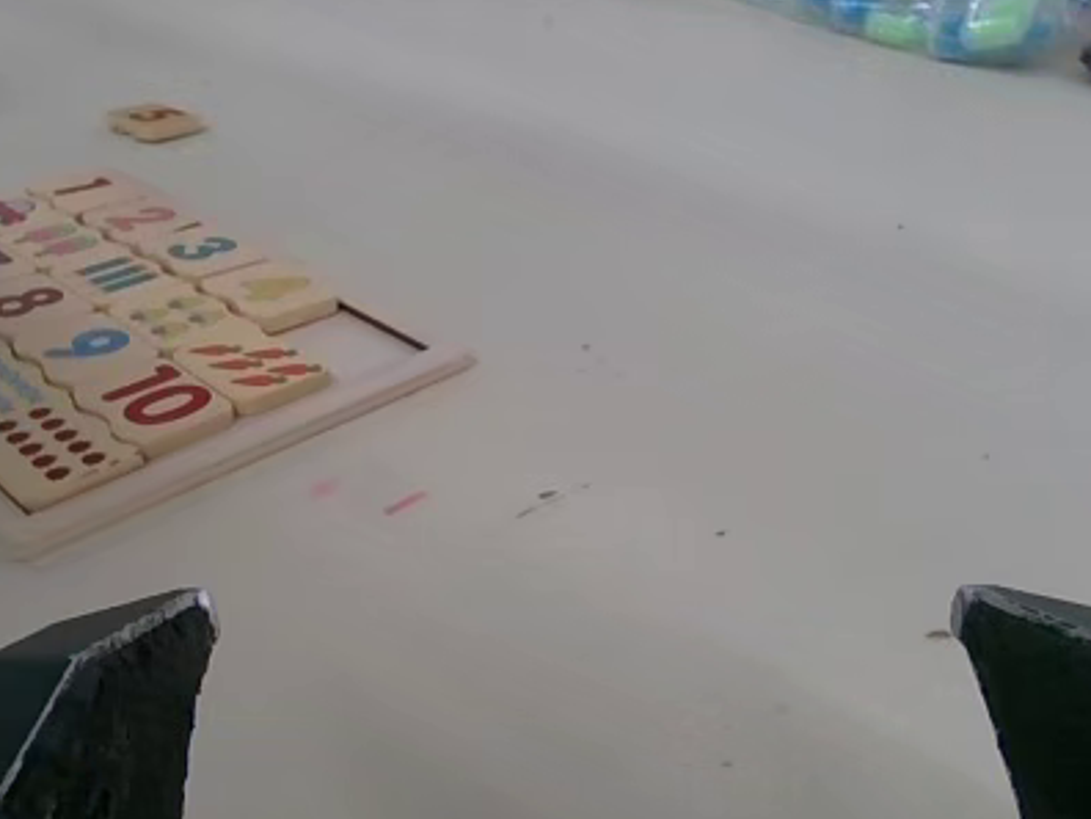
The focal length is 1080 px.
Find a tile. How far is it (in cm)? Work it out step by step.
Pixel: (152, 119)
Edge pixels: (108, 124), (202, 124)
Apparent size = 202 - 108 = 94 px
Physical size ≈ 3.8 cm
Depth = focal length * physical size / apparent size = 1080 * 3.8 / 94 = 43.7 cm
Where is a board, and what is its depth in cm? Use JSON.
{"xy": [97, 340], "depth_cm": 28.5}
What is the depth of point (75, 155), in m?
0.41
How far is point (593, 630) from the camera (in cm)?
20.3
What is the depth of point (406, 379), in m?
0.28
